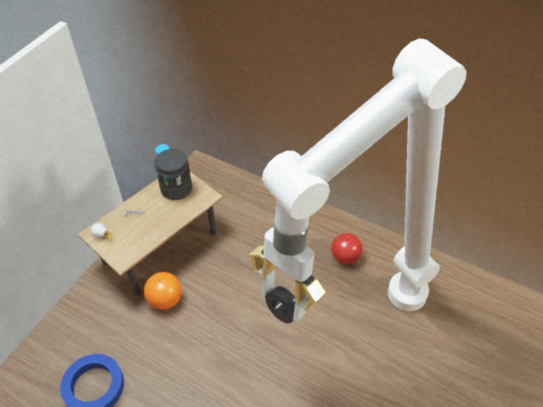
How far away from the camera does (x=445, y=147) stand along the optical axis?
242.3 centimetres

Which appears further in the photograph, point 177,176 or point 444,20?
point 444,20

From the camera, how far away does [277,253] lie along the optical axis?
86.4 centimetres

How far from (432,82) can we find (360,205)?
153.2cm

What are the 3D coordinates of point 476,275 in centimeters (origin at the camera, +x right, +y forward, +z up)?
(44.5, 129.4, -15.6)

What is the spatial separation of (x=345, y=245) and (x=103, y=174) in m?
0.91

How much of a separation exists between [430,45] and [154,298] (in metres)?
0.74

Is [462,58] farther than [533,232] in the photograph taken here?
Yes

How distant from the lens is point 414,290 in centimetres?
120.5

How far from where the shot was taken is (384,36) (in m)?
2.91

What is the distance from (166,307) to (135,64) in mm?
1848

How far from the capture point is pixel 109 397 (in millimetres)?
1105

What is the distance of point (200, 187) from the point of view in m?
1.31

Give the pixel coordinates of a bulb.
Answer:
[100, 231]

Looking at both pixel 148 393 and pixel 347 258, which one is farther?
pixel 347 258

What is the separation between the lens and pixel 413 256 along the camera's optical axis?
1.10 m

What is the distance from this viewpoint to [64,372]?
1.14 metres

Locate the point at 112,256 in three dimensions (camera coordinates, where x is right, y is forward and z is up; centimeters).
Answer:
(-31.8, 119.1, -10.6)
